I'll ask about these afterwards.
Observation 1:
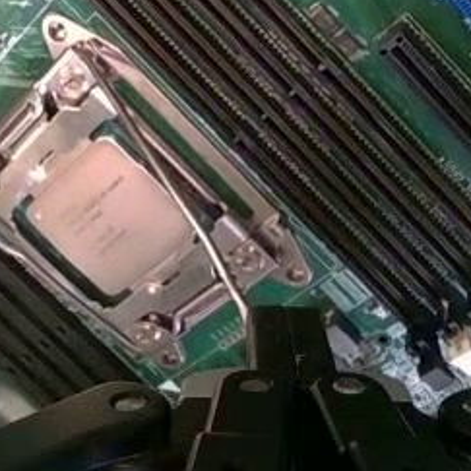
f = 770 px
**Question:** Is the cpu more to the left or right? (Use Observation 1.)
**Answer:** left

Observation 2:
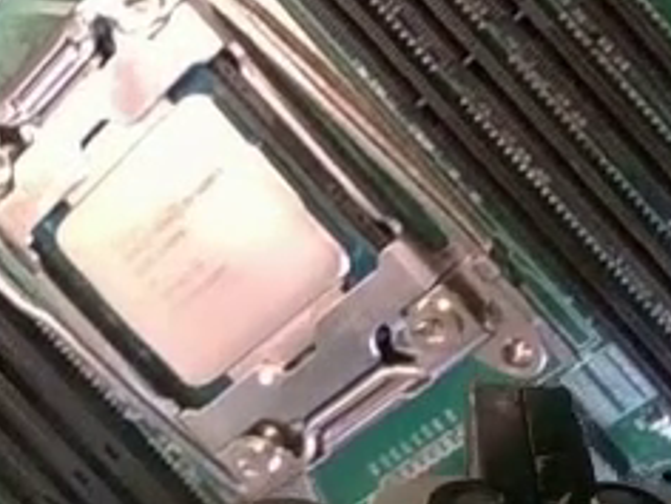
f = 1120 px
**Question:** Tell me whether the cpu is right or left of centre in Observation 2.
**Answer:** left

